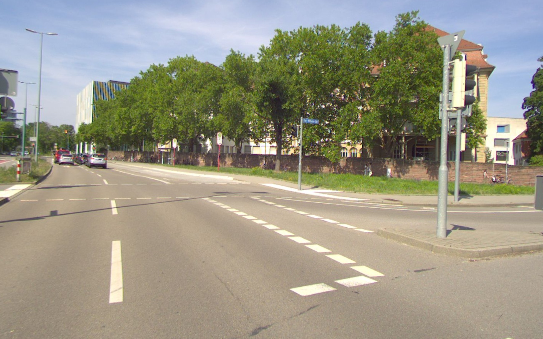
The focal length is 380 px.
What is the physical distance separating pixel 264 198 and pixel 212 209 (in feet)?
11.6

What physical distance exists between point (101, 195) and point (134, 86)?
6393 centimetres

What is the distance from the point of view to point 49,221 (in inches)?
322

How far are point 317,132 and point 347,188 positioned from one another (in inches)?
1468

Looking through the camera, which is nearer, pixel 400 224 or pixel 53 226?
pixel 53 226

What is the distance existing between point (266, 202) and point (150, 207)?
383 centimetres

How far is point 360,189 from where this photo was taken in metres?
19.8

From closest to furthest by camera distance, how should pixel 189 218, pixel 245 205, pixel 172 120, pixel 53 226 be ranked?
pixel 53 226
pixel 189 218
pixel 245 205
pixel 172 120

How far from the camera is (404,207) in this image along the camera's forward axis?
14.5 metres

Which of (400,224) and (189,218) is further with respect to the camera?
(400,224)

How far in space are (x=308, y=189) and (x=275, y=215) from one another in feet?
31.1

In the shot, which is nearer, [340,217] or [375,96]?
[340,217]

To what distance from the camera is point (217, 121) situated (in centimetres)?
5155

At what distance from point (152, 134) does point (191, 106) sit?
972cm

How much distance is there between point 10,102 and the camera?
45.5 ft

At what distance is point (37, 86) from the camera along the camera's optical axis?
1332 inches

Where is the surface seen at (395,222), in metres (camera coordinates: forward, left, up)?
(9.84, -3.09, -1.28)

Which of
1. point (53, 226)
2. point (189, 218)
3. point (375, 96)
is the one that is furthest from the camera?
point (375, 96)

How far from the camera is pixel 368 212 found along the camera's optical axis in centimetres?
1204

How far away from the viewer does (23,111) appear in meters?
54.8

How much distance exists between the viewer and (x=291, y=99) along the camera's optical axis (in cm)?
3215

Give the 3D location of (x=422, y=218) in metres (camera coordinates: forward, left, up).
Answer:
(11.20, -4.27, -1.33)

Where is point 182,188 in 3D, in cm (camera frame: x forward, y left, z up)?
(1671, 396, -81)
